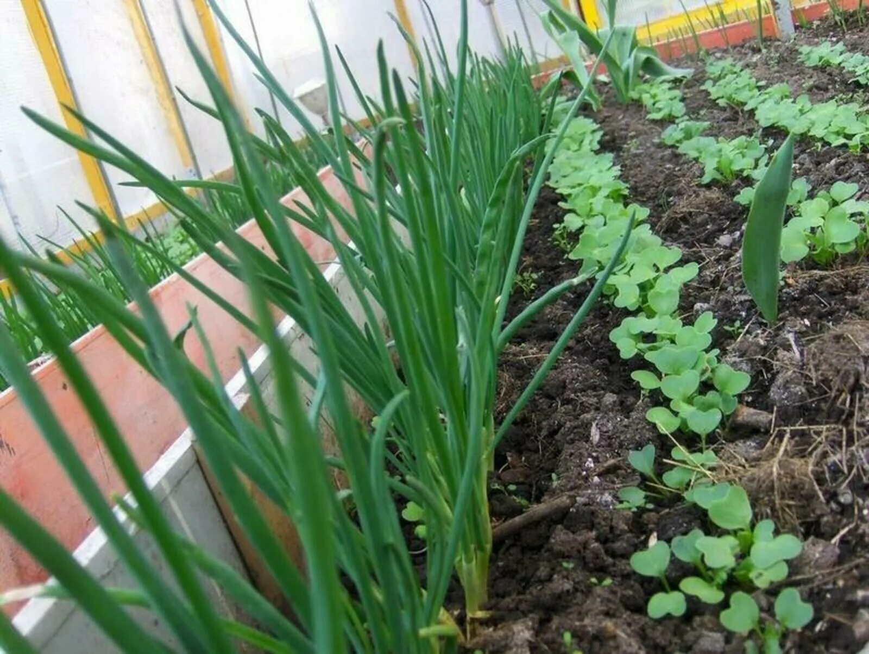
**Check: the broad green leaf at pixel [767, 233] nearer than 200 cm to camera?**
Yes.

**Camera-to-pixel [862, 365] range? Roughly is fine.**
Approximately 89 cm.

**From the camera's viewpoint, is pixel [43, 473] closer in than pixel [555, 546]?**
No.

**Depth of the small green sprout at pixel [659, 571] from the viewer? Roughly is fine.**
The small green sprout at pixel [659, 571] sits about 78 cm away.

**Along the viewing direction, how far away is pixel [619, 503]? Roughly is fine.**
88 cm or so.

